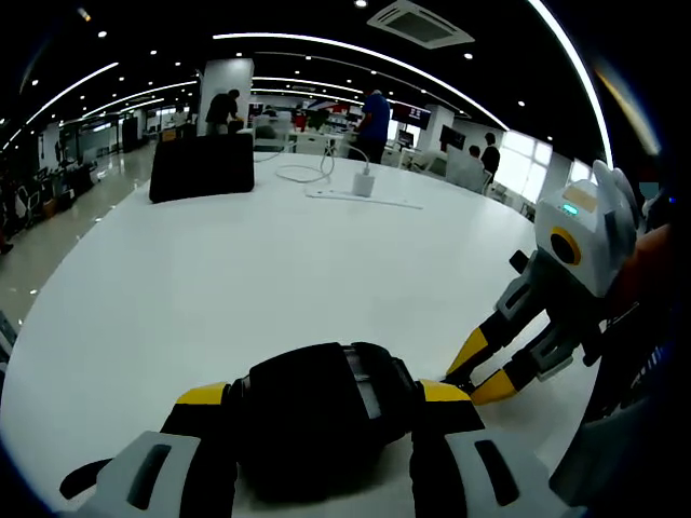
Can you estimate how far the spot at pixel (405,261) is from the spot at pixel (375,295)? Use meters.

Roughly 0.097 meters.

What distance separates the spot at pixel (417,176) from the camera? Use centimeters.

Looks like 101.3 centimeters.

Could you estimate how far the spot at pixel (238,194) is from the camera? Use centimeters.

It's roughly 41.3 centimeters from the lens.

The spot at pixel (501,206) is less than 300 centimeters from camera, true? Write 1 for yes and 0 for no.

1

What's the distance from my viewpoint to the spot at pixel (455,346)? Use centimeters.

That's 19.8 centimeters.

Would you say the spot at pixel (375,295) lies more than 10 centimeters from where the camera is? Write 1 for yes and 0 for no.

1

